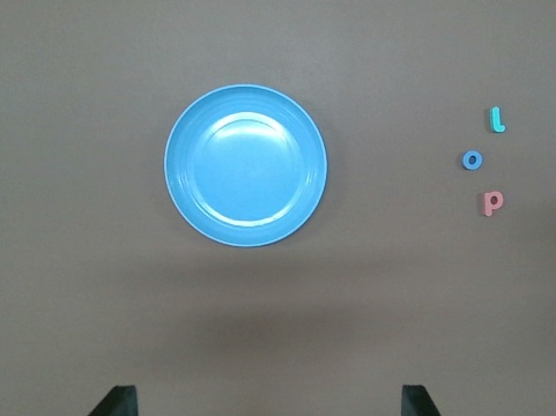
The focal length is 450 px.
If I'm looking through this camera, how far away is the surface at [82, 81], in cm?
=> 56.0
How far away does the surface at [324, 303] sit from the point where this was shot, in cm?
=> 59.4
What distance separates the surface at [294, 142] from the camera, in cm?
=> 56.5
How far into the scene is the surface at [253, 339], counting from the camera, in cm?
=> 59.8
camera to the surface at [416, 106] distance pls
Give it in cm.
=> 56.7
